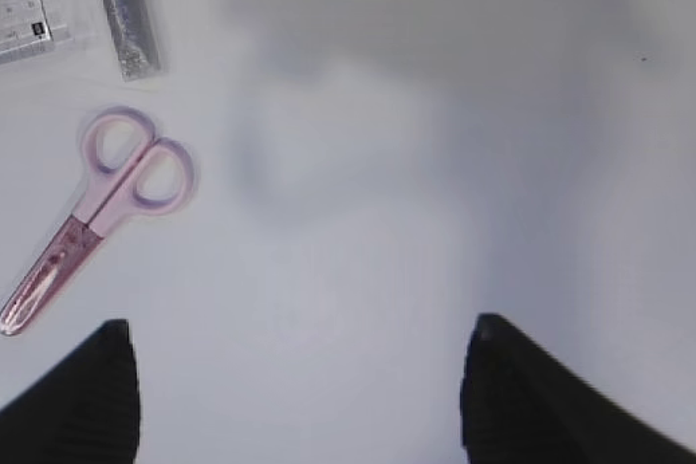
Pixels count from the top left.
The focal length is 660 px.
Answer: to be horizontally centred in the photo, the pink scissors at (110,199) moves right.
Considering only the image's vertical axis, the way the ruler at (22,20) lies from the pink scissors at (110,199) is up.
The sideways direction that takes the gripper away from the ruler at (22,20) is right.
